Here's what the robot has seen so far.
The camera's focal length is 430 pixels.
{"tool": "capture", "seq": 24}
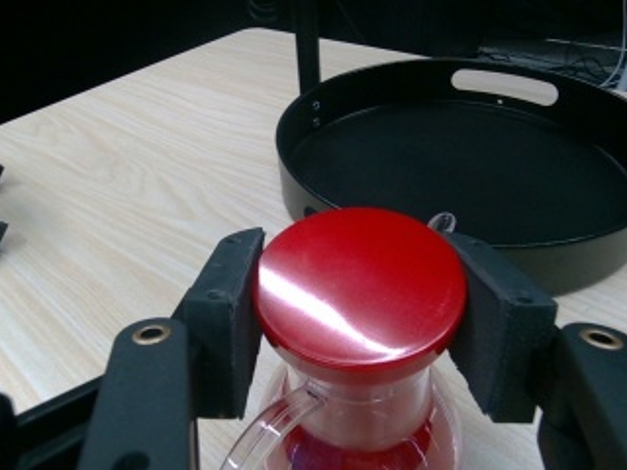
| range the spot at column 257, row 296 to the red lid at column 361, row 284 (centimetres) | 2.0 |
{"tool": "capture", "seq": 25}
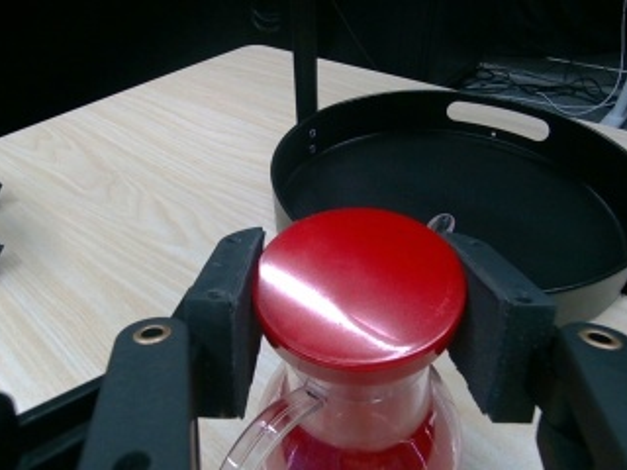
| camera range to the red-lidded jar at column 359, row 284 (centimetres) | 8.1 |
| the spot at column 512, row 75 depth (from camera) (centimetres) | 208.6 |
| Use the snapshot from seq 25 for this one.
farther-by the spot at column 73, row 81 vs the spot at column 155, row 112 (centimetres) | 39.7 |
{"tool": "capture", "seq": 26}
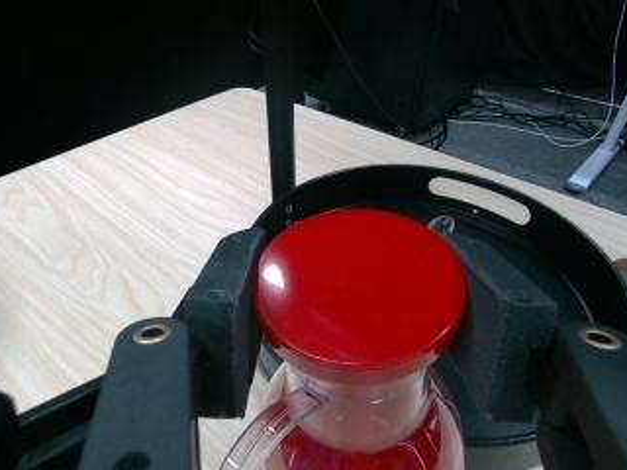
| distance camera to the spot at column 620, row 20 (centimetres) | 172.5 |
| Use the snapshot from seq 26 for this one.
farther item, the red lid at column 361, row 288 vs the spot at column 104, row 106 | spot at column 104, row 106 |
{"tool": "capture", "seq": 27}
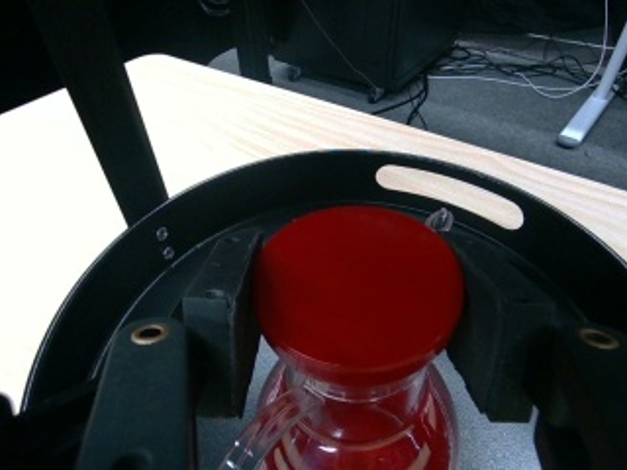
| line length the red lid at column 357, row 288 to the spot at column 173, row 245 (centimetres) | 18.6 |
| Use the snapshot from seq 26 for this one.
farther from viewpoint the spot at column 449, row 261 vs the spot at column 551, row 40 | spot at column 551, row 40 |
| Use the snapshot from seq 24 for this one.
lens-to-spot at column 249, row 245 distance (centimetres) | 9.2 |
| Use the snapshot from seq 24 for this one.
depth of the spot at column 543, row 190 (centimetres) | 29.4 |
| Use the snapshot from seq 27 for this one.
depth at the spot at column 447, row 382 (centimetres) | 19.5 |
